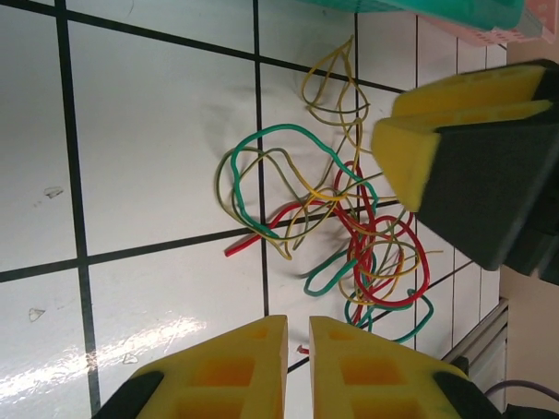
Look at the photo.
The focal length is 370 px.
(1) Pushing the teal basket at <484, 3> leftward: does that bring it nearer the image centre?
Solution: yes
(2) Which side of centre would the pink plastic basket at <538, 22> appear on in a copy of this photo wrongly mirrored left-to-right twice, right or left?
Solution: right
